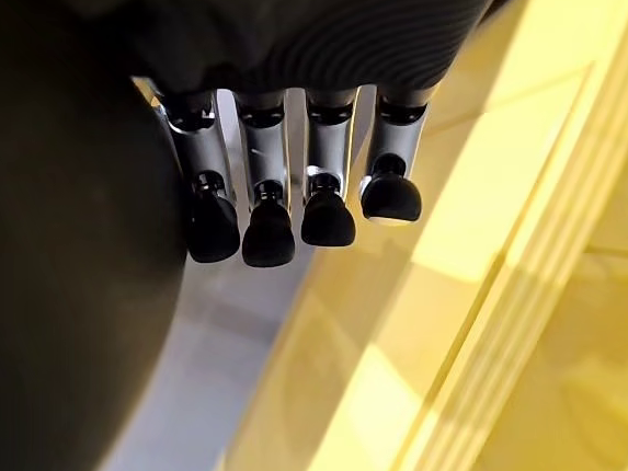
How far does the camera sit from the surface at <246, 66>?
~6.5 centimeters.
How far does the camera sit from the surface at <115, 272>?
~6.2 centimeters.
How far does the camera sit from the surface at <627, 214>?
~23.8 centimeters.
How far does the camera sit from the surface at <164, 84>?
~6.8 centimeters.
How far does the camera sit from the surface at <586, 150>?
~24.5 centimeters.
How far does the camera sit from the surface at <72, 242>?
~5.2 centimeters.
